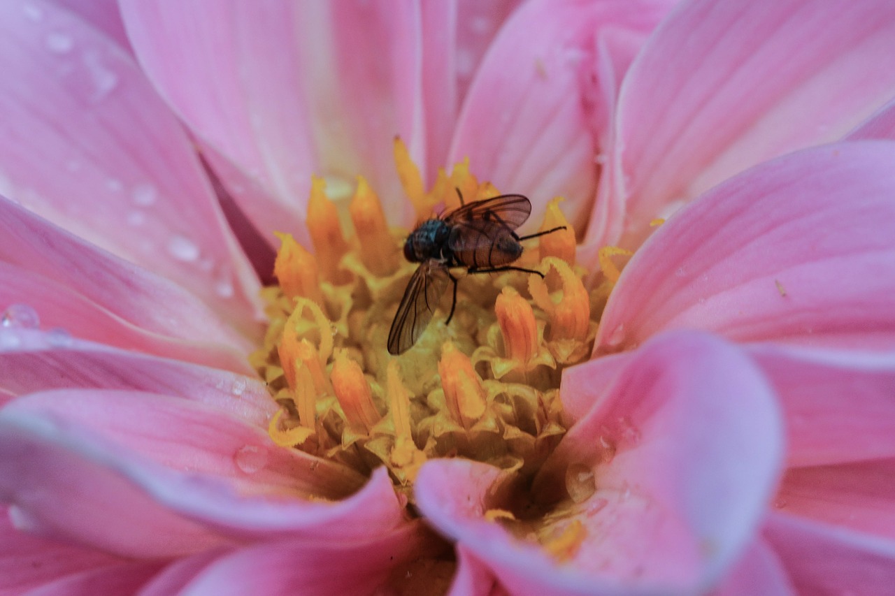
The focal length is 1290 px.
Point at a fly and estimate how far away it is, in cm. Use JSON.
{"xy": [459, 249], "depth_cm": 7.6}
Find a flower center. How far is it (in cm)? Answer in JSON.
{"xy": [445, 365], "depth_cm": 7.1}
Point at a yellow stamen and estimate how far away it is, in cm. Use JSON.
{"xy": [326, 233], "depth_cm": 8.1}
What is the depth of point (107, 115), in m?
0.079
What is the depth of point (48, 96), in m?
0.078
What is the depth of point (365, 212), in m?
0.081
